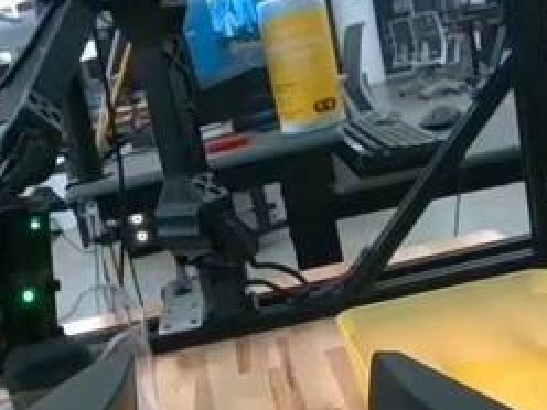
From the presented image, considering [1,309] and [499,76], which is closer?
[1,309]

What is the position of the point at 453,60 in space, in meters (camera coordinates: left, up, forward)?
(-1.063, 0.860, 4.513)

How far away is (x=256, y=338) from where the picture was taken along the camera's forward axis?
75.0cm

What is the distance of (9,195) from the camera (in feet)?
1.81

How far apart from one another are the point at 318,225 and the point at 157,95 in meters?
0.47

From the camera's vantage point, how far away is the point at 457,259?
0.84m

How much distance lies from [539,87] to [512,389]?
1.111ft

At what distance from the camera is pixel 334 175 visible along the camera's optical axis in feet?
3.72

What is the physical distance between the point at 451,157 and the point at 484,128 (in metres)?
0.09

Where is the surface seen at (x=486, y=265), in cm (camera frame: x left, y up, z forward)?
(-23.0, -6.8, 80.9)

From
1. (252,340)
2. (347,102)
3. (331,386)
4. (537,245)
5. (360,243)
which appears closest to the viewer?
(331,386)

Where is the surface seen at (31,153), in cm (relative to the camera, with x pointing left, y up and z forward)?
(19.6, 4.2, 56.4)

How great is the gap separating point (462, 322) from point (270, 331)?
0.682 feet

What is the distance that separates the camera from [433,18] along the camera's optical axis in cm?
453.1

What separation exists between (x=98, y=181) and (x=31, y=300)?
642 millimetres

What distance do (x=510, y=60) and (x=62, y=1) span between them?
44.5cm

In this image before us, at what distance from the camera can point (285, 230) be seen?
1184 mm

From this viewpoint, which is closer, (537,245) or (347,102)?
(537,245)

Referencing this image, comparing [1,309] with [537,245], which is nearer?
[1,309]

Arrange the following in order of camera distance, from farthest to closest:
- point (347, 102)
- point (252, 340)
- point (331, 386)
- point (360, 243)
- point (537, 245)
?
point (347, 102)
point (360, 243)
point (537, 245)
point (252, 340)
point (331, 386)

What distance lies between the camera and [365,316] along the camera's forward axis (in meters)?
0.64

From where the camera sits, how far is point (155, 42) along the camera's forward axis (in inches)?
28.43

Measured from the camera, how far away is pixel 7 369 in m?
0.52
